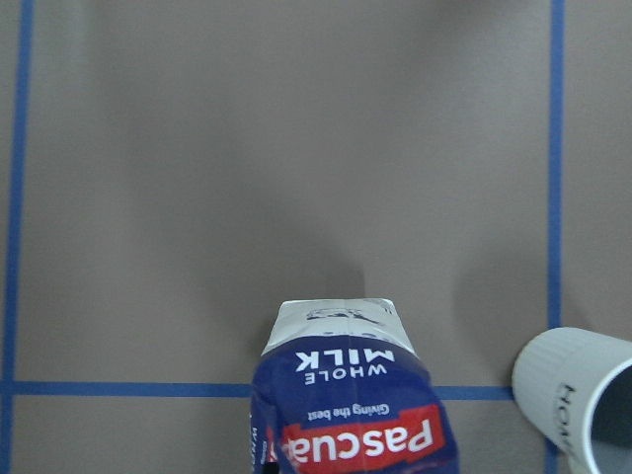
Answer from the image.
In this photo, does the point at (254, 233) lie less than 5.5 inches from the point the shot was taken from? no
Am I right that the point at (189, 392) is closer to the camera than the point at (584, 406), or not? no
depth from camera for the point at (61, 93)
In inches, please. Tell me briefly. It's 13.2 inches away.
Distance of the point at (48, 323) relative to the point at (197, 53) (inches)? Tell me briefly. approx 8.9 inches
Quick check: how far is the point at (272, 305) from the point at (254, 233) (inches)? Tell me briefly. They're about 2.1 inches apart.
camera to the point at (272, 305) distance pls
In inches, please. Tell me briefly. 13.2 inches.
